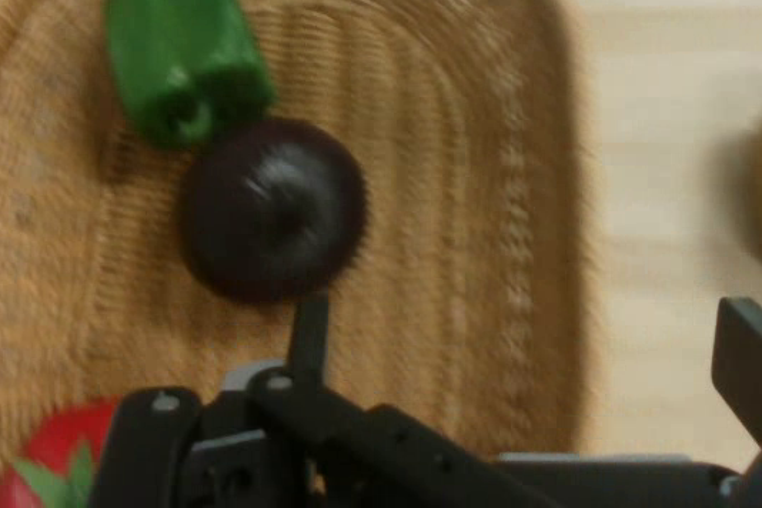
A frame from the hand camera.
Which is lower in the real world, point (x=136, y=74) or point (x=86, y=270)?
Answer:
point (x=86, y=270)
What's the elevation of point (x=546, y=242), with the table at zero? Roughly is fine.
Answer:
5 cm
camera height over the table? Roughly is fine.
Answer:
39 cm
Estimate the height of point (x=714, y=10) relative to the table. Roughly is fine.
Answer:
0 cm
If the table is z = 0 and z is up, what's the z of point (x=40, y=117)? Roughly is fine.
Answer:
4 cm
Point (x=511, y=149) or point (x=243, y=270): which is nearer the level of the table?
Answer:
point (x=511, y=149)
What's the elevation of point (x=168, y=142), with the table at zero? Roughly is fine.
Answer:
5 cm
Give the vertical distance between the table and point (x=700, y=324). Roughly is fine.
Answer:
0 cm
